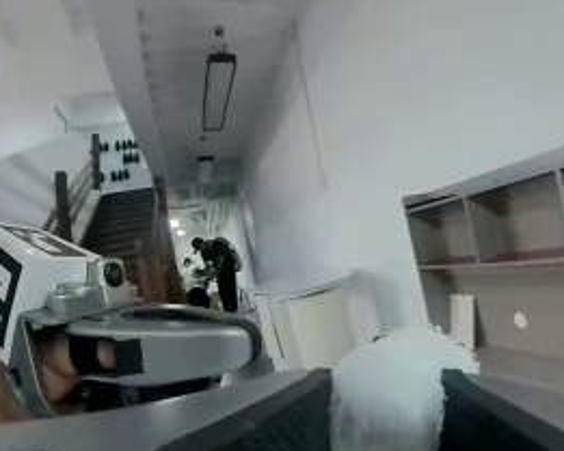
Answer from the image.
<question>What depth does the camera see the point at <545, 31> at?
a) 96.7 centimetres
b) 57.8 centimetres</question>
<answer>b)</answer>
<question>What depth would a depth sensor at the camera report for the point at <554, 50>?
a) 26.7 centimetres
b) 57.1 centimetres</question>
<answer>b)</answer>
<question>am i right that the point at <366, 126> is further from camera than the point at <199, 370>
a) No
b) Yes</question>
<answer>b)</answer>
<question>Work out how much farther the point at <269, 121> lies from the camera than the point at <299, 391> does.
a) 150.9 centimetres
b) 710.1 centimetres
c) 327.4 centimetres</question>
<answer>c)</answer>
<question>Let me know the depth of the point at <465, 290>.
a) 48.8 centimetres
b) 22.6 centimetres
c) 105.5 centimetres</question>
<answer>c)</answer>
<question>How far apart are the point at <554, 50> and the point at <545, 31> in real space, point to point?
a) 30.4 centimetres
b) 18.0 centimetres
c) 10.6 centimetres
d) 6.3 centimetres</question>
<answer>d)</answer>
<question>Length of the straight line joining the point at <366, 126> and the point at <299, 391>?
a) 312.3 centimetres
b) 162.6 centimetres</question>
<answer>b)</answer>
